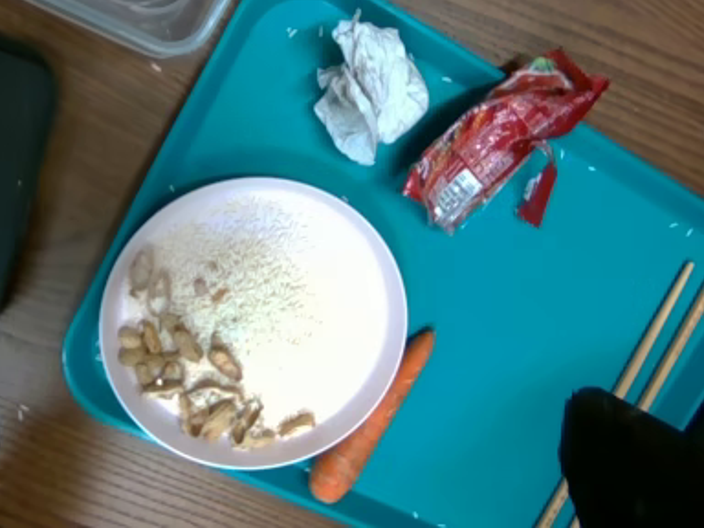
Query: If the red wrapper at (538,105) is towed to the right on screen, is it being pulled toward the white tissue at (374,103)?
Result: no
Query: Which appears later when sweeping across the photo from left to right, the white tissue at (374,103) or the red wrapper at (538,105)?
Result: the red wrapper
